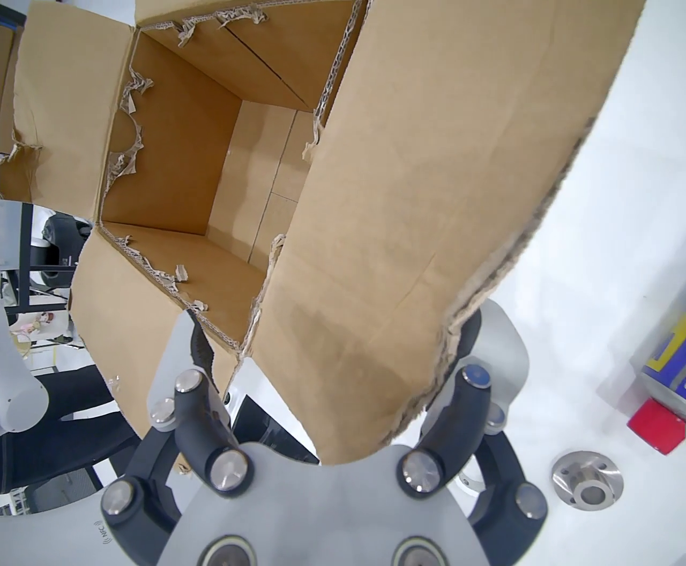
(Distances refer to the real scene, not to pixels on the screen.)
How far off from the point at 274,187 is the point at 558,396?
40.0 centimetres

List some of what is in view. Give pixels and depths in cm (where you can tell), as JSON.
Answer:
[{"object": "box", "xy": [177, 134], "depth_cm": 33.6}, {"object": "red cap", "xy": [656, 423]}, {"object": "small metal flange", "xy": [588, 481], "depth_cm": 19.6}, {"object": "desk", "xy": [590, 214], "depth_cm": 20.8}]

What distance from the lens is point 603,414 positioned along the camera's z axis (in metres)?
0.205

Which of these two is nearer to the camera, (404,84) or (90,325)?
(404,84)

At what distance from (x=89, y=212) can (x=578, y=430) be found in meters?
0.568

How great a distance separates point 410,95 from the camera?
0.110 meters

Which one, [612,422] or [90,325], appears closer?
[612,422]

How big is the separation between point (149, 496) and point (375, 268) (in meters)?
0.107

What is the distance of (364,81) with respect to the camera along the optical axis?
125 mm

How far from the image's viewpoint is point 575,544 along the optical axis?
0.696ft

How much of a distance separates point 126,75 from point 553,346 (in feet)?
1.712

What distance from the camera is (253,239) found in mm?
392

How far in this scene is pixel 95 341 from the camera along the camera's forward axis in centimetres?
27.5

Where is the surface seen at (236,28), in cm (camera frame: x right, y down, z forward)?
(-8.2, -20.9, 19.8)

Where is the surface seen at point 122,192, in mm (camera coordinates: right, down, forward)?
(-269, -115, 317)

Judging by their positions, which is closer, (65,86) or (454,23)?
(454,23)

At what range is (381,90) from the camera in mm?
120

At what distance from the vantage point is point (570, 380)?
21.8 centimetres
